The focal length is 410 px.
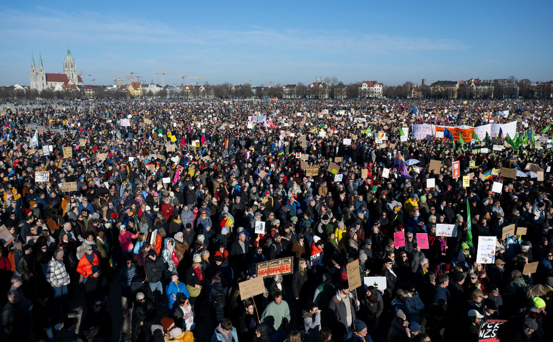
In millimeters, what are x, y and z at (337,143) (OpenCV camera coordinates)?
(2897, -1296, 19406)

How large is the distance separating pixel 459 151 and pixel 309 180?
8839 mm

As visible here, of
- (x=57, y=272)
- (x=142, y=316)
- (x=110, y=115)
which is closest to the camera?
(x=142, y=316)

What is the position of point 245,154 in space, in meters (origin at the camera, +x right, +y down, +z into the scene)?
(-1.24, -0.66, 16.08)

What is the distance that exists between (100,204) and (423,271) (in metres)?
6.52

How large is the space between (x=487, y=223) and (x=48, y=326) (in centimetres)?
742

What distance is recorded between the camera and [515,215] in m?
7.99

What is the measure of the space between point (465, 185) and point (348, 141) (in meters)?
7.79

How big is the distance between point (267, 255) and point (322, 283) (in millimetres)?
1714

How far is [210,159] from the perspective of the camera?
1398 centimetres

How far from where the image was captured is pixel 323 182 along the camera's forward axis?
36.0 ft

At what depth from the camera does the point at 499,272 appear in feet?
18.6

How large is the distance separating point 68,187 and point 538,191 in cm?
1149

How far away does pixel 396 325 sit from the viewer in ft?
14.3

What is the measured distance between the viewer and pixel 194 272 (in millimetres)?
5512

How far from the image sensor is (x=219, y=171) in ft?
42.5

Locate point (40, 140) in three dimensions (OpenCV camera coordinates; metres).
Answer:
(-12.01, -1.55, 20.66)

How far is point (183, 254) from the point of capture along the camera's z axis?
21.7ft

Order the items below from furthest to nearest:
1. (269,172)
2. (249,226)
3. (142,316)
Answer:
(269,172), (249,226), (142,316)

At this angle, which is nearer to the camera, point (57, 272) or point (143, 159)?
point (57, 272)

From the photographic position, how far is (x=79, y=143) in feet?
60.1

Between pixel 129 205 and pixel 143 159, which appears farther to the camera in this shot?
pixel 143 159

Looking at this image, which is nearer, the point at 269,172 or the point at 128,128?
the point at 269,172
